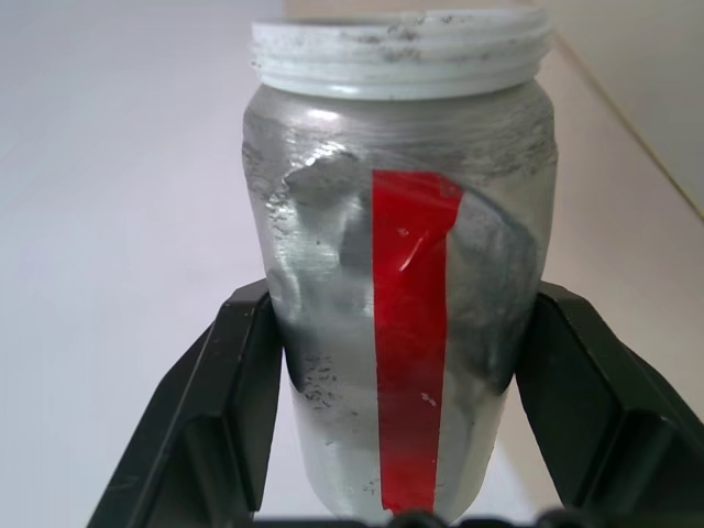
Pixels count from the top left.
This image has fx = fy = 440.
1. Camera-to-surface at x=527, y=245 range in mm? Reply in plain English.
Roughly 65mm.
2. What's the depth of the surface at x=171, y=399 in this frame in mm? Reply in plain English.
I'd say 62mm.
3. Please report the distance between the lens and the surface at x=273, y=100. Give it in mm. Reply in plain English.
Looks like 62mm.
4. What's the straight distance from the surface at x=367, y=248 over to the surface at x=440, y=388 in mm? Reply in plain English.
Just about 29mm.
